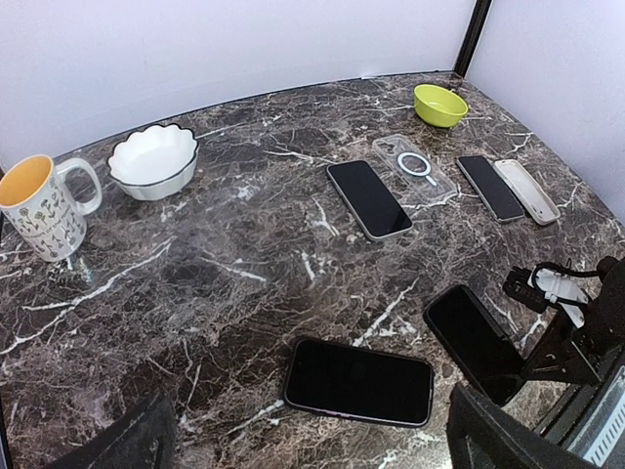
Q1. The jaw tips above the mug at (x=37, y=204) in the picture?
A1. No

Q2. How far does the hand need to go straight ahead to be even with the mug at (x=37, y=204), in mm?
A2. Approximately 215 mm

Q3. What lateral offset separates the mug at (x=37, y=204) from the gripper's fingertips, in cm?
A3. Left by 30.1 cm

